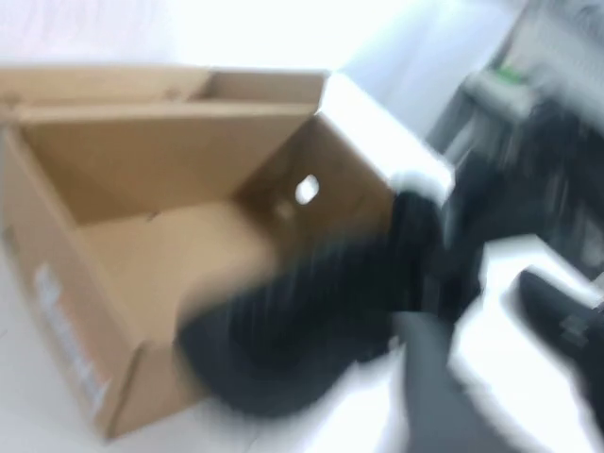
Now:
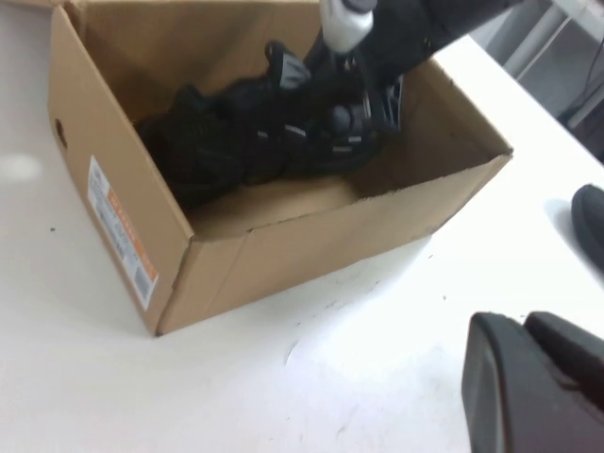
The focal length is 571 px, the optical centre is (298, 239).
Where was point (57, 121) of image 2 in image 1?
[9, 227]
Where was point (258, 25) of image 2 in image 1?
[206, 132]
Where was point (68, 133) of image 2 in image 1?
[19, 240]
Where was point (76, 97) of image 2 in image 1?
[28, 207]
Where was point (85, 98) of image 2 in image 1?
[37, 208]
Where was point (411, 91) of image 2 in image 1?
[353, 186]
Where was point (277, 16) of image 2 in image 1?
[224, 123]
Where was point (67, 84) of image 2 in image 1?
[19, 194]
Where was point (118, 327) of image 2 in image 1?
[66, 435]
